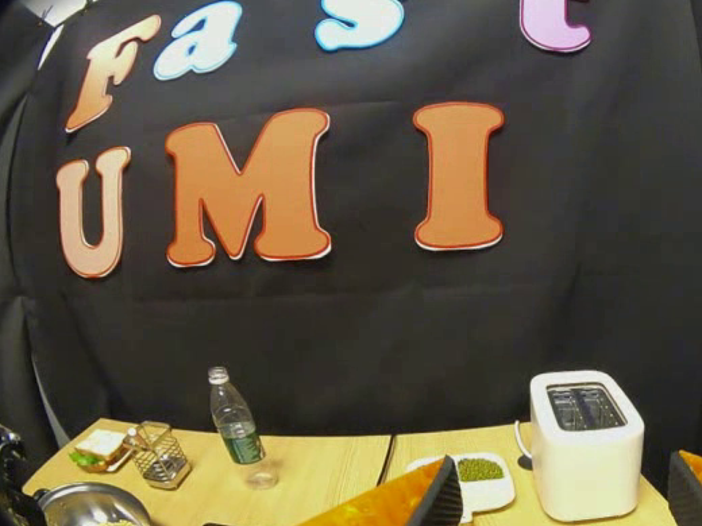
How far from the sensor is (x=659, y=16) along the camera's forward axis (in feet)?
2.320

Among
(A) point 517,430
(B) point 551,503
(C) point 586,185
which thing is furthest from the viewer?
(C) point 586,185

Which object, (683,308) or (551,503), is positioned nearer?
(551,503)

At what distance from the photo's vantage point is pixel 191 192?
0.874 m

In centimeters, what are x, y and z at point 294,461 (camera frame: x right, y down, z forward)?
(-14.4, 40.4, 73.8)

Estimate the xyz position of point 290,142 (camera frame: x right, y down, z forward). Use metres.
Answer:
(-0.139, -0.264, 0.840)

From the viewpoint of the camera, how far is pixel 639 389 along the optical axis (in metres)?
0.770

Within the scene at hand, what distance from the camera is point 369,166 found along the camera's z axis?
82.4 cm

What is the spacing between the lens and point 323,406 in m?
0.864

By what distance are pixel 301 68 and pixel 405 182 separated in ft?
1.224

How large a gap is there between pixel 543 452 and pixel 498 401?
429 millimetres

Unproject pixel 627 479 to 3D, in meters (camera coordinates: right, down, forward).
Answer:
(0.280, 0.287, 0.355)

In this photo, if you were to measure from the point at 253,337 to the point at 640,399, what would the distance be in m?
0.873

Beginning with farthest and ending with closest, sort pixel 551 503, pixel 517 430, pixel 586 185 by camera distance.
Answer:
pixel 586 185, pixel 517 430, pixel 551 503

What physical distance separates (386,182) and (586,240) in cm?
42.6

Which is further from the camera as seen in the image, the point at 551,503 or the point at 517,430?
the point at 517,430

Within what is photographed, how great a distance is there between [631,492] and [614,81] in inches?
35.61

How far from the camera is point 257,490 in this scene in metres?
0.646

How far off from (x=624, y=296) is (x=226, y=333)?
0.852 m

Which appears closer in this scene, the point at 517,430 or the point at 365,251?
the point at 517,430

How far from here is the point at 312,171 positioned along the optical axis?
837 millimetres

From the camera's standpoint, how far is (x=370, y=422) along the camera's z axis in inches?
33.60

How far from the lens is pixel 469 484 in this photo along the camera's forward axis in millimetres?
523
